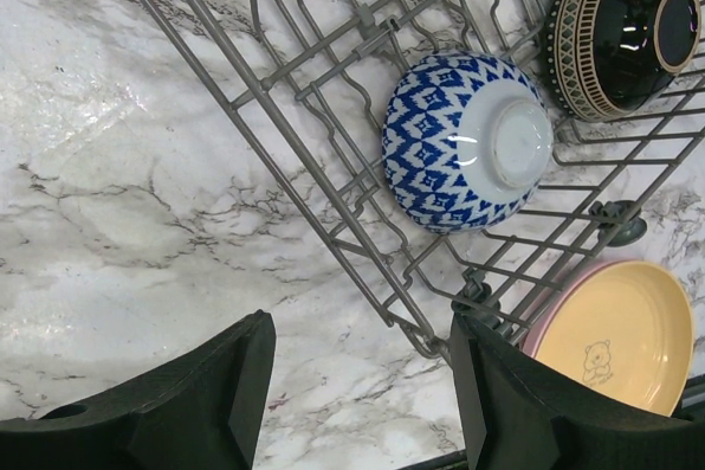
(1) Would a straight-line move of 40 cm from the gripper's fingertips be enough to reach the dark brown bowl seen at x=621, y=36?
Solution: yes
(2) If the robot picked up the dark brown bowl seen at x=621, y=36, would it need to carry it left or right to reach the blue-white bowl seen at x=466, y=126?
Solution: left
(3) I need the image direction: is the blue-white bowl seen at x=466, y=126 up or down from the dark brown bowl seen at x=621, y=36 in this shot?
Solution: down
